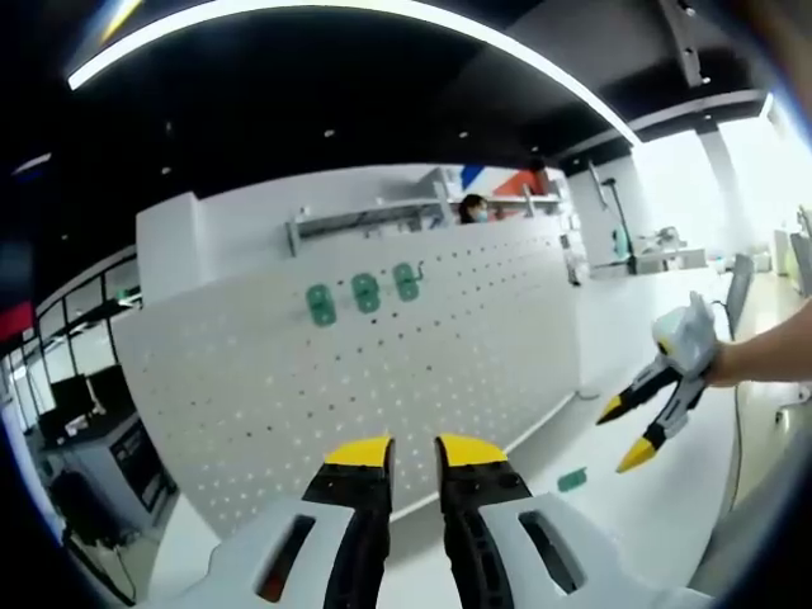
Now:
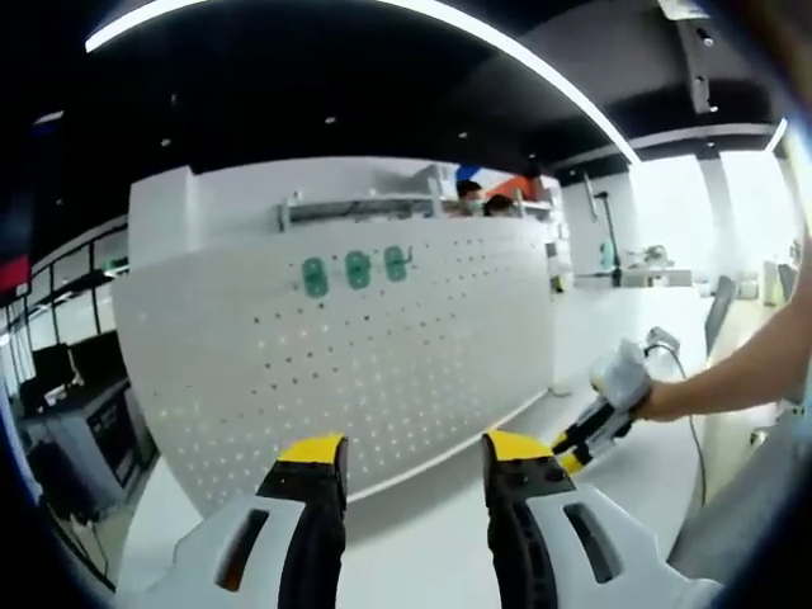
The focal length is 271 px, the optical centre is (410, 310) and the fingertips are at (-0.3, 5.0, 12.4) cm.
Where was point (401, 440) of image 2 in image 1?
[428, 463]
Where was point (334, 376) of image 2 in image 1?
[351, 405]
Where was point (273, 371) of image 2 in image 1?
[287, 405]
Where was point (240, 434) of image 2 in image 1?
[259, 470]
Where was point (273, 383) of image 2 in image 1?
[288, 418]
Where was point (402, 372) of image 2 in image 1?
[423, 394]
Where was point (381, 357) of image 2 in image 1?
[399, 381]
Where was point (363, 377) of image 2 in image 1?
[382, 403]
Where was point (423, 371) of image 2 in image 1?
[444, 391]
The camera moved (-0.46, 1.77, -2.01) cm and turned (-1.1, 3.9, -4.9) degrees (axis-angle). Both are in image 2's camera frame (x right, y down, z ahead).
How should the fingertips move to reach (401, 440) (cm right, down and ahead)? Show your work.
Match in image 1: (428, 463)
Lens distortion: too large to triangulate
Depth ≈ 35.4 cm
Right of the camera ≈ -1.2 cm
Down from the camera ≈ 18.7 cm
Offset = (right, down, depth) - fingertips = (-1.2, 18.7, 35.4) - (-0.3, 5.0, 12.4) = (-0.9, 13.7, 23.0) cm
Between the fingers? no
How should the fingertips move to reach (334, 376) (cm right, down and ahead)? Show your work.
Match in image 1: (351, 405)
Lens distortion: too large to triangulate
Depth ≈ 30.7 cm
Right of the camera ≈ -9.1 cm
Down from the camera ≈ 7.9 cm
Offset = (right, down, depth) - fingertips = (-9.1, 7.9, 30.7) - (-0.3, 5.0, 12.4) = (-8.8, 2.9, 18.3) cm
Between the fingers? no
